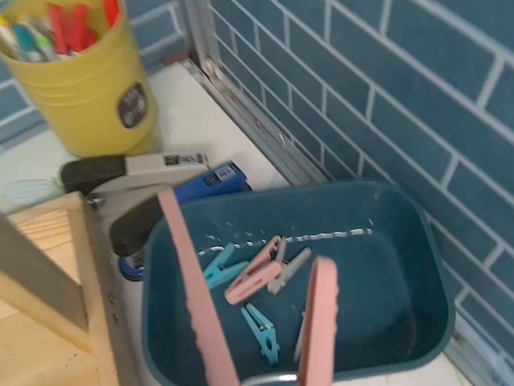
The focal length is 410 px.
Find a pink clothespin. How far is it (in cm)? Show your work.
Location: (265, 265)
Edge pixels: (231, 304), (286, 244)
Size in the image = sqrt((286 - 231)**2 + (304 - 244)**2) = 81 px
True size ~ 7.8 cm
Depth = focal length * true size / size in the image = 410 * 7.8 / 81 = 39.5 cm
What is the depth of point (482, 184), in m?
0.306
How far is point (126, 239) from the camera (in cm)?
38.0
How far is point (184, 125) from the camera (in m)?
0.522
